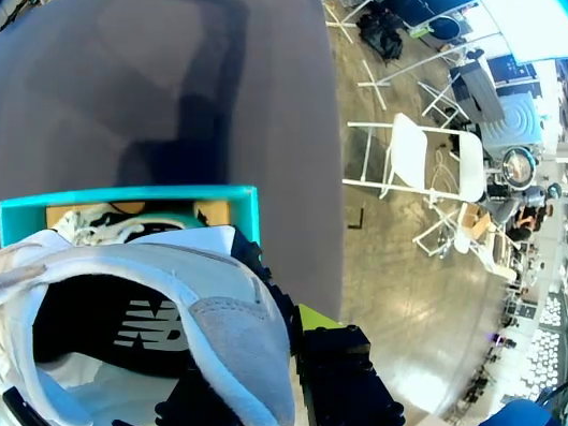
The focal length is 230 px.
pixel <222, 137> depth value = 14.6 in
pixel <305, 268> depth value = 17.5 in
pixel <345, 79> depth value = 56.7 in
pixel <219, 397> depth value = 1.9 in
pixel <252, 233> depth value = 10.0 in
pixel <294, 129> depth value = 16.8 in
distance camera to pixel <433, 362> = 89.9 in
